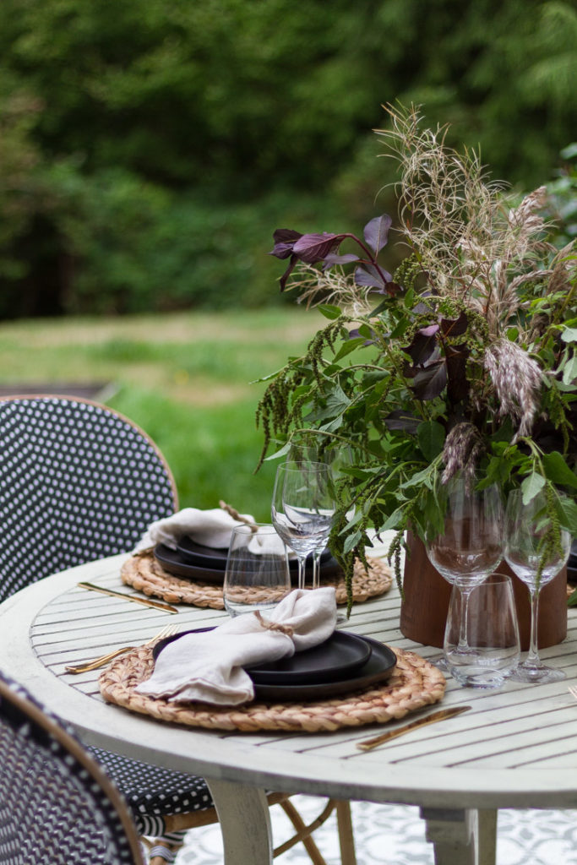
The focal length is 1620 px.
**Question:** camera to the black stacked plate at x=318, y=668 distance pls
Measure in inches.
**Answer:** roughly 71.7 in

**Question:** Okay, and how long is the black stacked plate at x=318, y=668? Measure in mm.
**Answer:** roughly 270 mm

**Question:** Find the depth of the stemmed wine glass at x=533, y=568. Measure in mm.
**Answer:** roughly 1864 mm

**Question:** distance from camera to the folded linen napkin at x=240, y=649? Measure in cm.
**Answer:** roughly 181.2 cm

